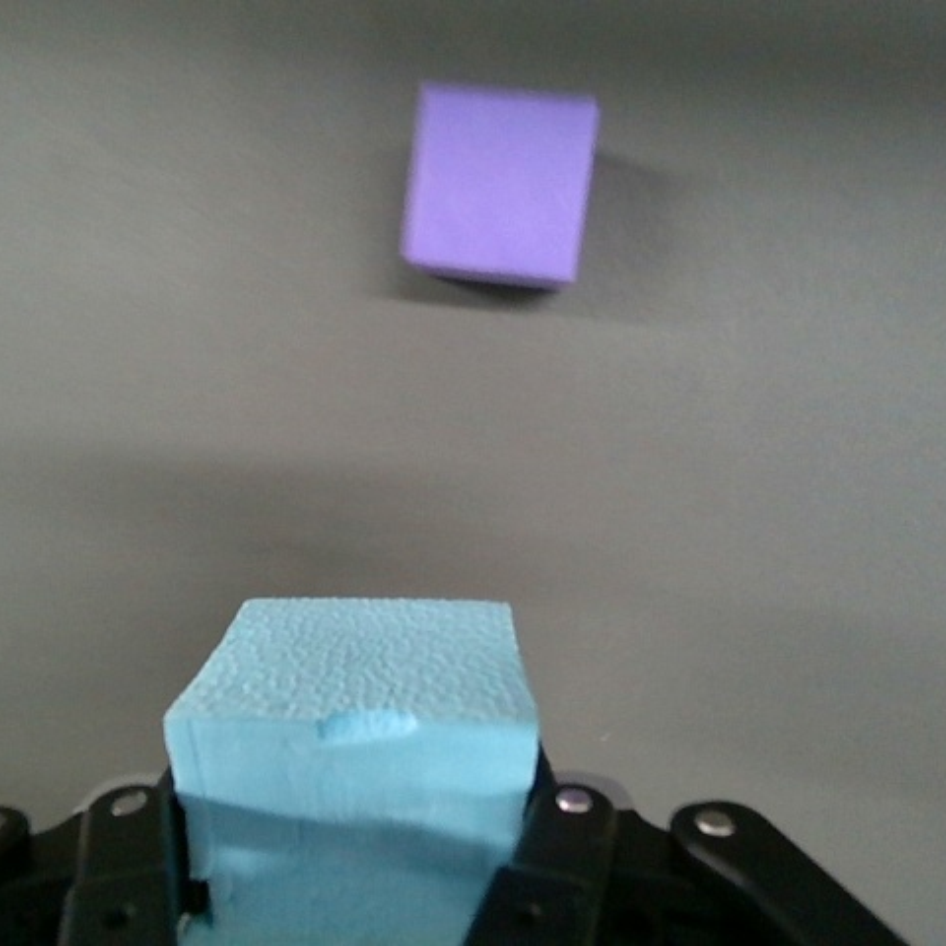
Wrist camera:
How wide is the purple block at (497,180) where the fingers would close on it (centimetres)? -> 6.4 centimetres
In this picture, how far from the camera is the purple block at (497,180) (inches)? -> 10.6 inches
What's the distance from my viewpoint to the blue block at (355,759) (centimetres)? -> 11.6 centimetres
